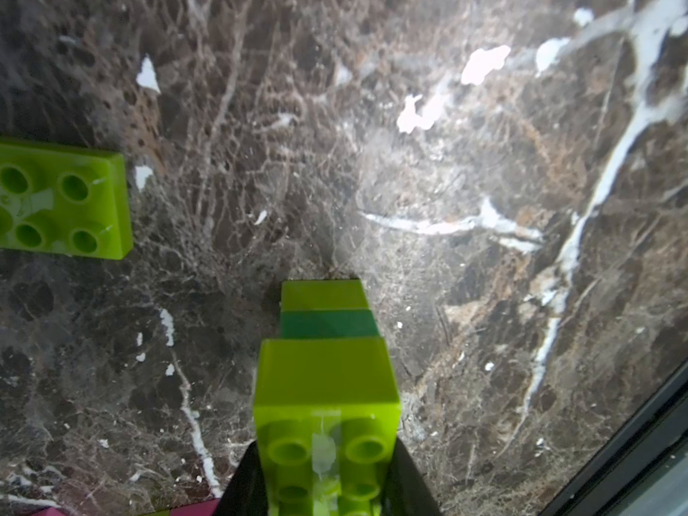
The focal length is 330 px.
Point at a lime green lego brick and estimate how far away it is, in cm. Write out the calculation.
Pixel: (298, 293)
Endpoints: (281, 296), (364, 294)
Span in the image = sqrt((364 - 281)**2 + (296 - 294)**2) = 83 px
Actual span ~ 3.0 cm
Depth = focal length * actual span / span in the image = 330 * 3.0 / 83 = 11.9 cm
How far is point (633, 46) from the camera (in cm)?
10.0
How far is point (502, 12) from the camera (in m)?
0.094
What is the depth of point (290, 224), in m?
0.118
